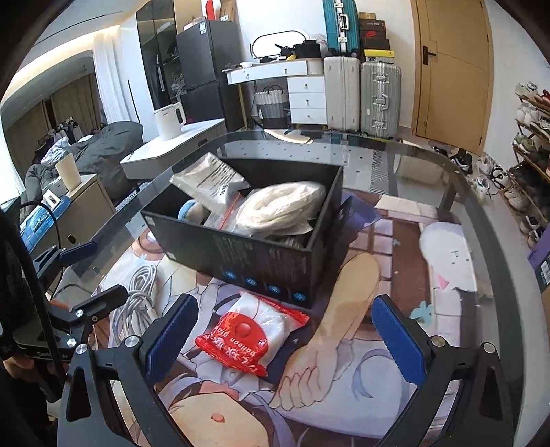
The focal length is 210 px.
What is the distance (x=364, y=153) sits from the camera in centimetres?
43.4

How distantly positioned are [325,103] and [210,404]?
1.992 meters

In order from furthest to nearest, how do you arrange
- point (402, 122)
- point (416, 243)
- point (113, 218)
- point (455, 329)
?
1. point (402, 122)
2. point (113, 218)
3. point (416, 243)
4. point (455, 329)

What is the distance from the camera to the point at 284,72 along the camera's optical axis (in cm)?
144.4

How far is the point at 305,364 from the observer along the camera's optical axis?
0.137 meters

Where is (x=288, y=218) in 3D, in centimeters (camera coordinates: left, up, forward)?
(-0.3, 1.6, 17.0)

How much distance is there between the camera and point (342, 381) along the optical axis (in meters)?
0.124

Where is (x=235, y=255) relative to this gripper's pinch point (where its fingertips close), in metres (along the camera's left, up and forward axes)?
(0.038, 0.024, 0.024)

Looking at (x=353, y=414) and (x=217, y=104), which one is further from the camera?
(x=217, y=104)

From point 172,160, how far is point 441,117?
2428 millimetres

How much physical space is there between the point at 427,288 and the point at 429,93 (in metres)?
2.318

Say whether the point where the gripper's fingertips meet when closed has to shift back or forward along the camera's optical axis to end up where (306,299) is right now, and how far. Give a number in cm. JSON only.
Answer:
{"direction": "forward", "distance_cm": 3.2}

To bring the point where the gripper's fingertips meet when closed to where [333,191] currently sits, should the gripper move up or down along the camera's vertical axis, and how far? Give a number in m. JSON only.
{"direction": "up", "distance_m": 0.075}

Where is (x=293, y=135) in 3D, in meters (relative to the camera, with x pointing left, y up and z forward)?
(-0.022, 0.284, 0.533)

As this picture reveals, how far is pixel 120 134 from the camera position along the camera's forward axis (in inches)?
48.82

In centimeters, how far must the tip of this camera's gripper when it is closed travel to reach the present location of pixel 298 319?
3.2

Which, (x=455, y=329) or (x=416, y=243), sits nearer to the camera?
(x=455, y=329)

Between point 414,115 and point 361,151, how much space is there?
1970 mm

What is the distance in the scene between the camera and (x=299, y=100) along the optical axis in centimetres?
162.4

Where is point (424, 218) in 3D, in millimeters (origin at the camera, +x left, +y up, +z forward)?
(-186, 26, 238)

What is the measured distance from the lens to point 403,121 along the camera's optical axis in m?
1.723

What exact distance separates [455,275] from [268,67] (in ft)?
6.756

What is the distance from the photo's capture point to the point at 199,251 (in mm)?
174

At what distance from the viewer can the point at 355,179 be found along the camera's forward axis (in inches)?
13.47

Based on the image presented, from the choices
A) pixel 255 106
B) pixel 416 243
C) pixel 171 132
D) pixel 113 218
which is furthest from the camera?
pixel 255 106

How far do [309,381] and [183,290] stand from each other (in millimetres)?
147

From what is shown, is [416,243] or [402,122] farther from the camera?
[402,122]
